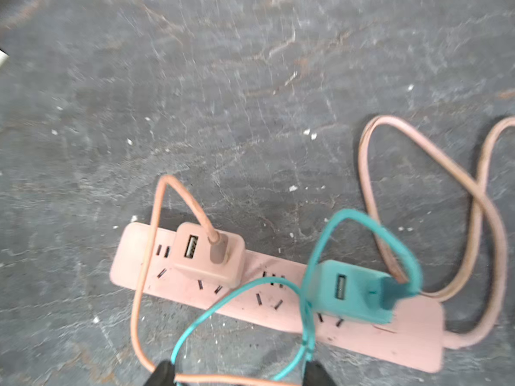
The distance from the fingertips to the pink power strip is 148 mm.
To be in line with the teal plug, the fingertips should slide 59 mm to the right.
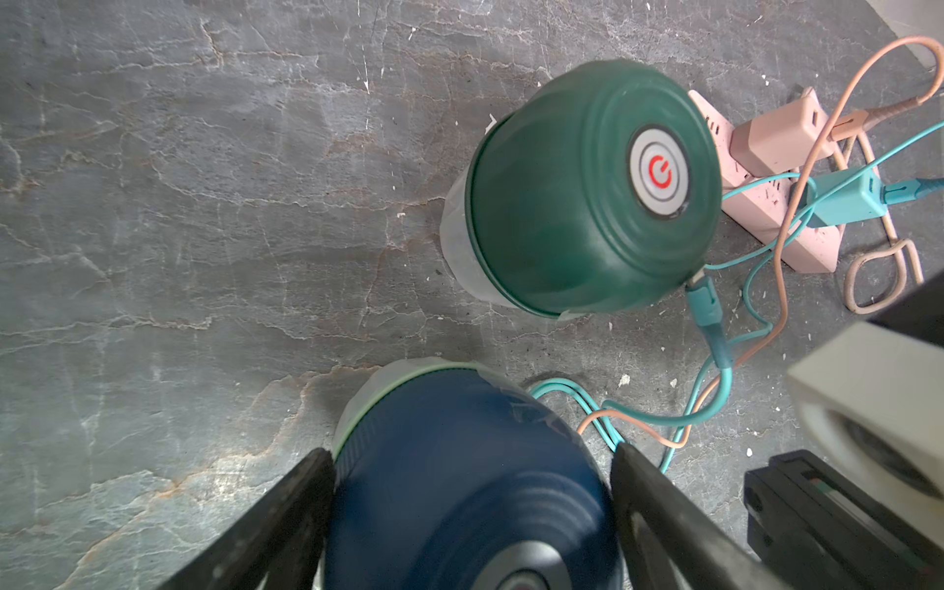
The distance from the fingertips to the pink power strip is 313 mm.
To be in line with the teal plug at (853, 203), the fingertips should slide 298 mm to the right.
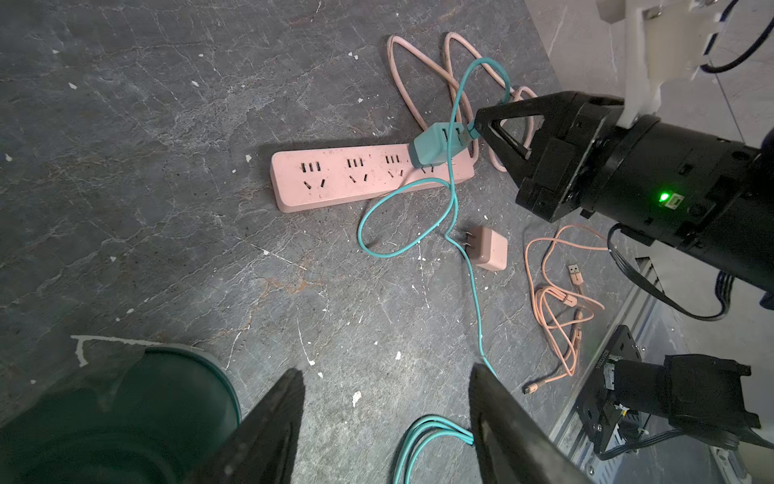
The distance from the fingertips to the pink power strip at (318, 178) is 173 mm.
